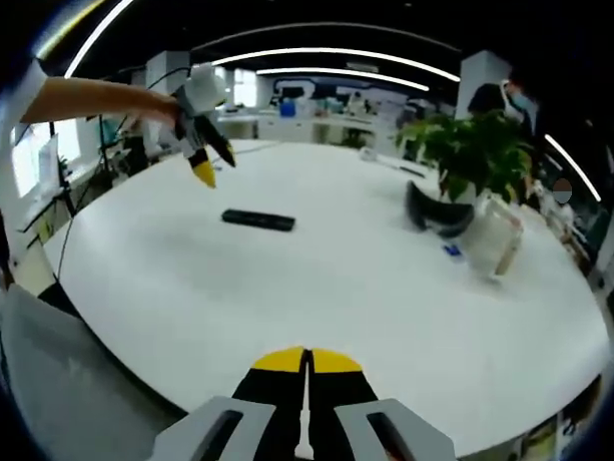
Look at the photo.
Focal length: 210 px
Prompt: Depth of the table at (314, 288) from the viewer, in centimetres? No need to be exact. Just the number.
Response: 28

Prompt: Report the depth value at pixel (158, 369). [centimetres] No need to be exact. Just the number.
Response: 15

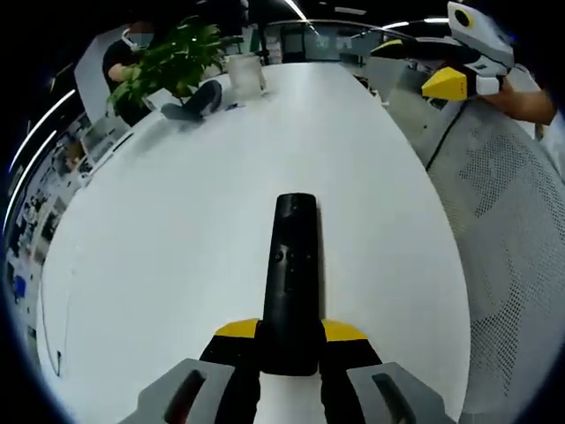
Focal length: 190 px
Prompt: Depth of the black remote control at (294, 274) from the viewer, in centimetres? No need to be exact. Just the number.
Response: 12

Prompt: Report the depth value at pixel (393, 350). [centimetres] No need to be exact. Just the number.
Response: 11

